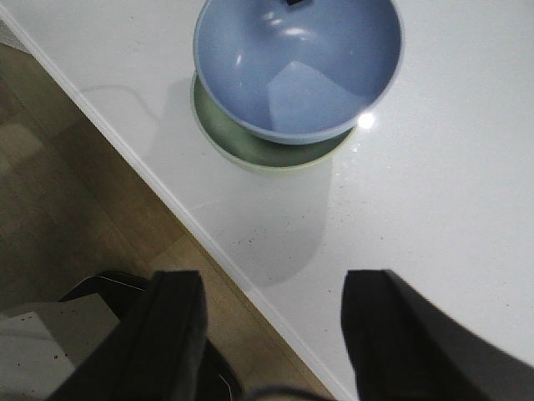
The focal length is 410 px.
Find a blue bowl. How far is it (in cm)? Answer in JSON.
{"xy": [294, 71], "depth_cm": 35.6}
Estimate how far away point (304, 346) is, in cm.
31.0
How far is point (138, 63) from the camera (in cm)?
39.5
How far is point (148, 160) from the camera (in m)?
0.362
